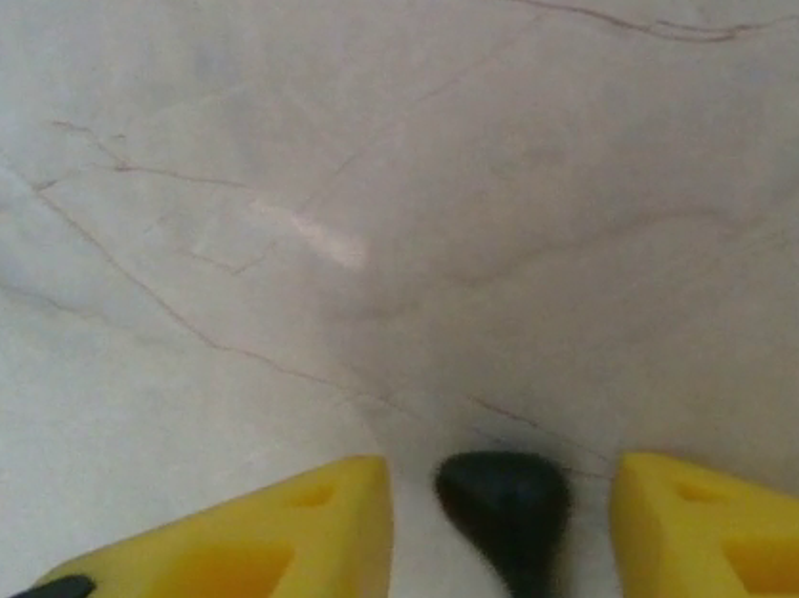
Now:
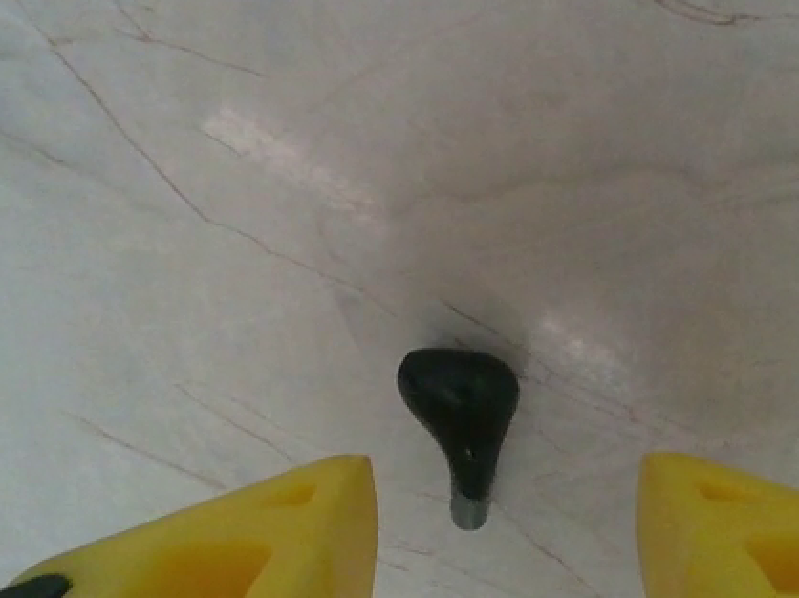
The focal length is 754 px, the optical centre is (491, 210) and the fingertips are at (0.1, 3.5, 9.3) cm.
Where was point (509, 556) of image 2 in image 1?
out of view
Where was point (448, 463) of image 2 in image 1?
[508, 584]
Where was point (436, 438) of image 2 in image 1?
[489, 558]
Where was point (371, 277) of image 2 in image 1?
[392, 384]
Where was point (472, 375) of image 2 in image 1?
[513, 474]
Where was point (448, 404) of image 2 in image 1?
[491, 511]
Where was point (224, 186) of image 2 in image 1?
[225, 307]
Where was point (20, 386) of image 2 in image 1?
[63, 546]
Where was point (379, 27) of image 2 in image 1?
[350, 113]
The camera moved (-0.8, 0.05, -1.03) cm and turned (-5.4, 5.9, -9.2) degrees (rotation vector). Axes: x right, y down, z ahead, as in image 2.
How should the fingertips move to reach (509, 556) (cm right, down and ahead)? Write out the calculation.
Match in image 1: out of view, so can't triangulate
Estimated depth ~ 12.0 cm
Right of the camera = (x - centre x) * depth / focal length = (509 - 491) * 12.0 / 754 = 0.3 cm
Down from the camera = (y - centre y) * depth / focal length = (556 - 210) * 12.0 / 754 = 5.5 cm
Offset = (right, down, depth) - fingertips = (0.3, 5.5, 12.0) - (0.1, 3.5, 9.3) = (0.2, 2.0, 2.7) cm
Between the fingers? no
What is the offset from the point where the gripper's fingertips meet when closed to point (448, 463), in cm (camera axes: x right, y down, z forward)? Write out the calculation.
Match in image 1: (508, 584)
Lens distortion: small
Without the rotation = (508, 584) rotated by (5.4, -5.9, 9.2) degrees = (379, 493)
Parallax in x = 379 - 448 = -69 px
Pixels from centre = 379 - 491 = -112 px
Depth = (focal length * move right - pixels from centre * move ahead) / parallax = (754 * (-0.8) - (-112) * (-1.03)) / (-69) = (-603.2 - 115.36) / (-69) = -718.56 / (-69) = 10.4 cm
Right of the camera = (x - centre x) * depth / focal length = (448 - 491) * 10.4 / 754 = -0.6 cm
Down from the camera = (y - centre y) * depth / focal length = (463 - 210) * 10.4 / 754 = 3.5 cm
Offset = (right, down, depth) - fingertips = (-0.6, 3.5, 10.4) - (0.1, 3.5, 9.3) = (-0.7, 0.0, 1.1) cm
Between the fingers? maybe
